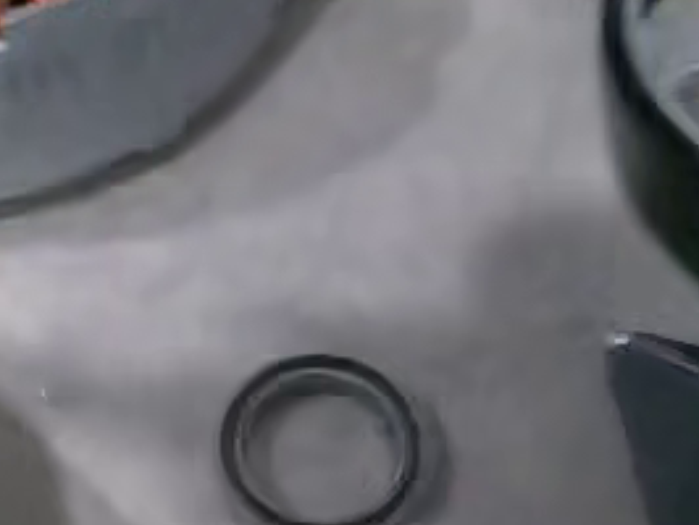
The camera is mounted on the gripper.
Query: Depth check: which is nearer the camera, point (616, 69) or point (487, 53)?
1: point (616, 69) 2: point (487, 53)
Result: 1
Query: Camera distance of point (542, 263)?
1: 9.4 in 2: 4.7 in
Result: 2
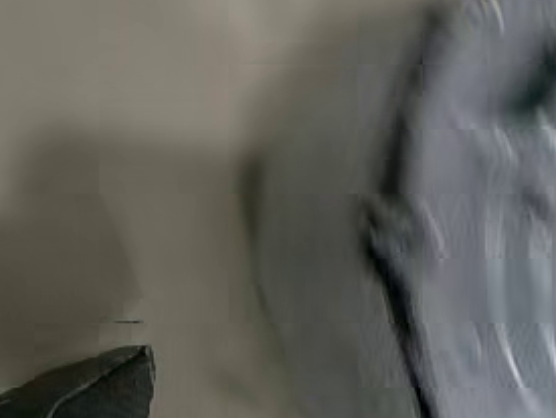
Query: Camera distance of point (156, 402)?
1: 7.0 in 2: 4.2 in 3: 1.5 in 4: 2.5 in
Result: 2
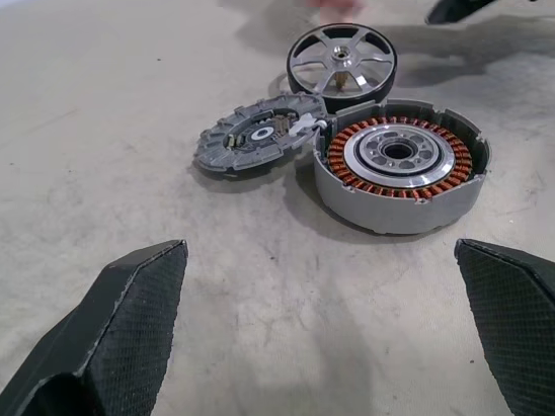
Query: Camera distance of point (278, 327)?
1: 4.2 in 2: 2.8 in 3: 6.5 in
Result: 3
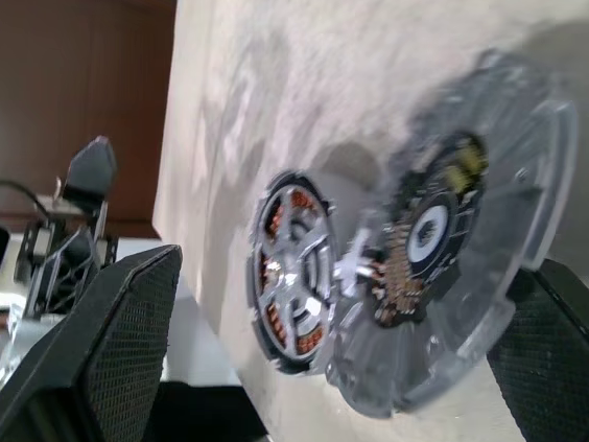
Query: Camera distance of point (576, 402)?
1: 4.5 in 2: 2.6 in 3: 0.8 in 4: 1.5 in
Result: 2
